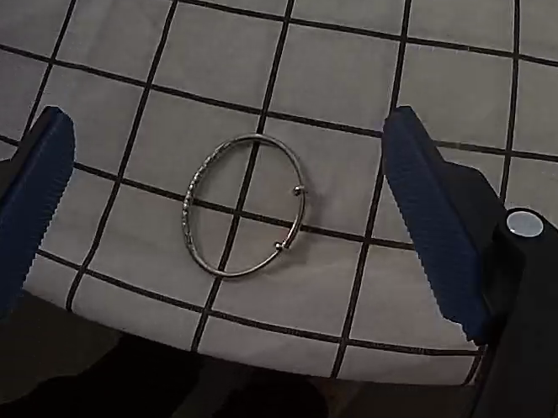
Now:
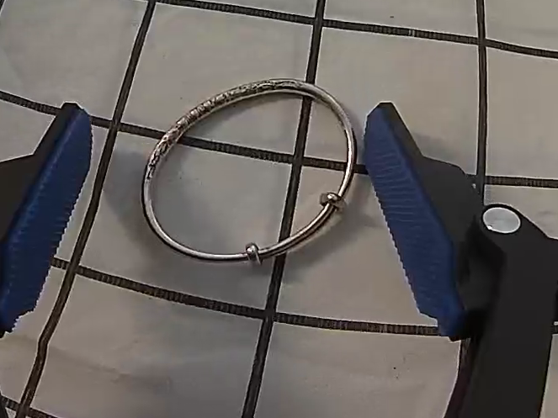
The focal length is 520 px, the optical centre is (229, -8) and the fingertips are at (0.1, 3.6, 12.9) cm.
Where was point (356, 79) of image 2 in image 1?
[426, 83]
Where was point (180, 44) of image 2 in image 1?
[307, 55]
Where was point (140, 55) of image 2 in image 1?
[279, 63]
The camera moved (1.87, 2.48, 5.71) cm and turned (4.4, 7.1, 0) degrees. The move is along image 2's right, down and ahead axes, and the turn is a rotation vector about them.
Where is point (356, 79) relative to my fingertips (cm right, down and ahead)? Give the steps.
Same point in image 1: (426, 83)
Lens distortion: too large to triangulate
Depth: about 12.7 cm
Right of the camera = (x - centre x) * depth / focal length = (356 - 229) * 12.7 / 520 = 3.1 cm
Down from the camera = (y - centre y) * depth / focal length = (79 - (-8)) * 12.7 / 520 = 2.1 cm
Offset = (right, down, depth) - fingertips = (3.1, 2.1, 12.7) - (0.1, 3.6, 12.9) = (3.0, -1.5, -0.2) cm
Is that point where the fingertips would close? maybe
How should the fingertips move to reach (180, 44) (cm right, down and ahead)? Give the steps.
Same point in image 1: (307, 55)
Lens distortion: small
Corrected for the turn = (307, 55) rotated by (-4.4, -7.1, 0) degrees = (243, 95)
Parallax in x = 243 - 180 = 63 px
Pixels from centre = 243 - 229 = 14 px
Depth = (focal length * move right - pixels from centre * move ahead) / parallax = (520 * 1.87 - 14 * 5.71) / 63 = (972.4 - 79.94) / 63 = 892.46 / 63 = 14.2 cm
Right of the camera = (x - centre x) * depth / focal length = (180 - 229) * 14.2 / 520 = -1.3 cm
Down from the camera = (y - centre y) * depth / focal length = (44 - (-8)) * 14.2 / 520 = 1.4 cm
Offset = (right, down, depth) - fingertips = (-1.3, 1.4, 14.2) - (0.1, 3.6, 12.9) = (-1.4, -2.2, 1.3) cm
Is that point where the fingertips would close? no
